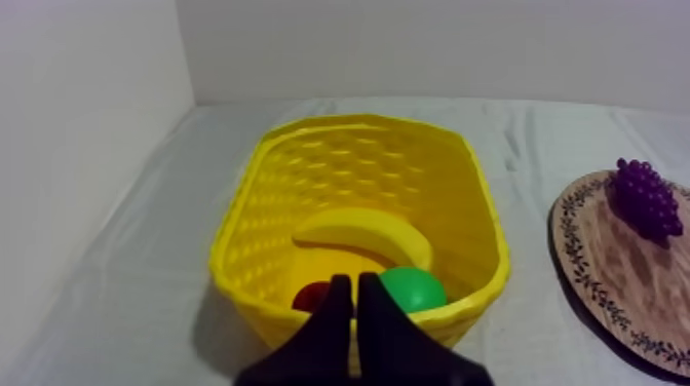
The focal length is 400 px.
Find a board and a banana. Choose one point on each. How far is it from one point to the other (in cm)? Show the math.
Board: at (626, 271), depth ≈ 33.3 cm
Banana: at (362, 228), depth ≈ 38.6 cm
Offset in the image plane ≈ 28.1 cm
Depth offset = 38.6 − 33.3 = 5.3 cm
Total distance = √(offset in the image plane² + depth offset²) = √(28.1² + 5.3²) = 28.6 cm
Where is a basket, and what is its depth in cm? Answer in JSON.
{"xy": [393, 165], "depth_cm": 39.5}
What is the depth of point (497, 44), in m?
0.630
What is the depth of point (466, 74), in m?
0.669
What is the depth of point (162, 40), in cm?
60.1
